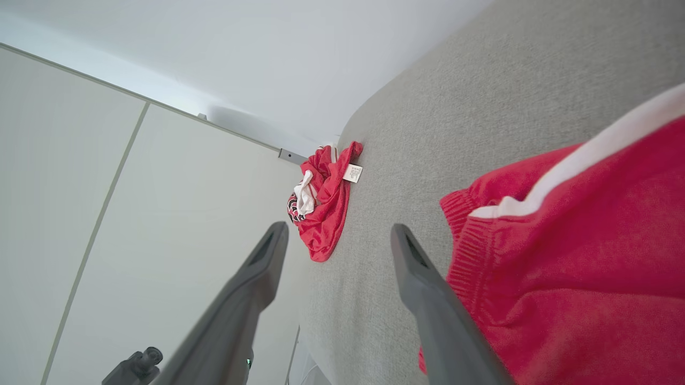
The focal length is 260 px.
Question: Between the surface at (x=374, y=164) and the surface at (x=212, y=135), what's closest to the camera? Use a full sentence.
Answer: Between the surface at (x=374, y=164) and the surface at (x=212, y=135), the lens is nearest to the surface at (x=374, y=164).

Question: how far between the surface at (x=374, y=164) and the surface at (x=259, y=258)
Use centimeters. Use a full sentence.
Answer: The segment joining the surface at (x=374, y=164) and the surface at (x=259, y=258) has a length of 28.9 centimeters.

Question: Verify: the surface at (x=105, y=162) has smaller depth from the camera than the surface at (x=616, y=68). Reply YES or NO.
Answer: NO

Question: If you measured straight from the surface at (x=105, y=162) to the surface at (x=212, y=135) with a ruler, what would you get, in centimeters? Use a full sentence.
Answer: Taking depth into account, the surface at (x=105, y=162) and the surface at (x=212, y=135) are 33.9 centimeters apart.

Question: Tell me how far into the scene the surface at (x=474, y=248) sits, measured from the camera. Use centimeters. Use a full sentence.
Answer: The camera's distance to the surface at (x=474, y=248) comes out to 14.9 centimeters.

Question: what is distance of the surface at (x=259, y=258) to the camera
Use centimeters. Use a full sentence.
Answer: The camera depth at the surface at (x=259, y=258) is 9.1 centimeters.

